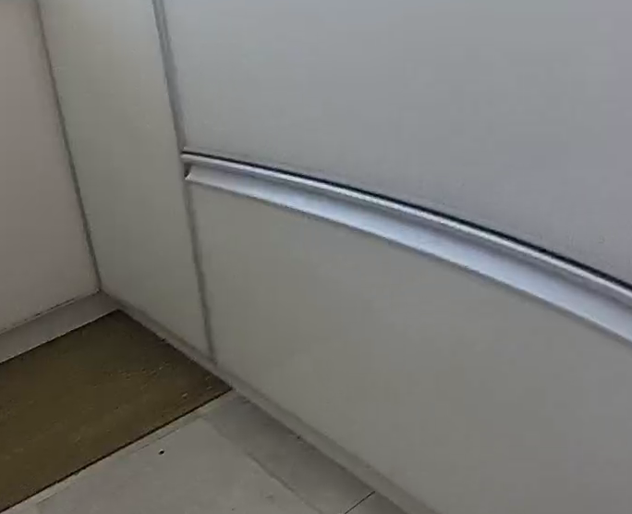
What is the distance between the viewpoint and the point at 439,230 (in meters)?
0.48

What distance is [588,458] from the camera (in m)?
0.41

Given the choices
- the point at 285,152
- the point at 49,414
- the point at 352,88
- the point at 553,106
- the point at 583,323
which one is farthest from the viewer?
the point at 49,414

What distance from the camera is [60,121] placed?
957 mm

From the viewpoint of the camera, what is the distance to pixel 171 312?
896mm

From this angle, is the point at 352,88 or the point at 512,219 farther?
the point at 352,88

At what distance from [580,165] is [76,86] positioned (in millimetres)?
788

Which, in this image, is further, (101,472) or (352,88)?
(101,472)

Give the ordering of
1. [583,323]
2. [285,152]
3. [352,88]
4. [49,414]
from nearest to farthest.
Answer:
[583,323], [352,88], [285,152], [49,414]

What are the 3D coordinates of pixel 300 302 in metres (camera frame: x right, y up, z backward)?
(-0.017, -0.052, -0.647)

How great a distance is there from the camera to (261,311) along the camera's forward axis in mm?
710

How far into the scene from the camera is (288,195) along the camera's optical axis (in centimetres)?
60.0

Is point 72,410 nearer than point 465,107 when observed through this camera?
No

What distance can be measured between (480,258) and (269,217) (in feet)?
0.86

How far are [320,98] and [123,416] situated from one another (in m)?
0.62

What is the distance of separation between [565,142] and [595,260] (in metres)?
0.08

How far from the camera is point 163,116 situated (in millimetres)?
718

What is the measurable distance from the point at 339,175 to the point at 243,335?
31.1 cm

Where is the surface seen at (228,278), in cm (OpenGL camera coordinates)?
(-11.3, -2.8, -73.9)

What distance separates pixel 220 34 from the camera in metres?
0.58

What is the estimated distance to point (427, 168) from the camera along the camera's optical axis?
1.523 feet

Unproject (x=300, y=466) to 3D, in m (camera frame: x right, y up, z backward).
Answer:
(-0.016, -0.293, -0.771)

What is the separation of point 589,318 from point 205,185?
48.1cm
